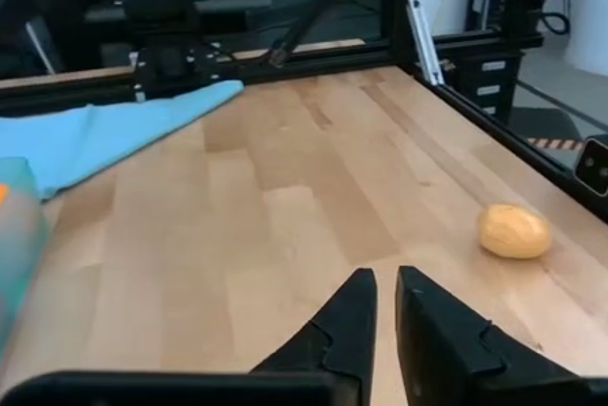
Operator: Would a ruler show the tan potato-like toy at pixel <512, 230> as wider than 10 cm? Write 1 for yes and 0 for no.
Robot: 0
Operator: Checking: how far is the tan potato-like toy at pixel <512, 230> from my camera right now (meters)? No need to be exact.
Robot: 0.34
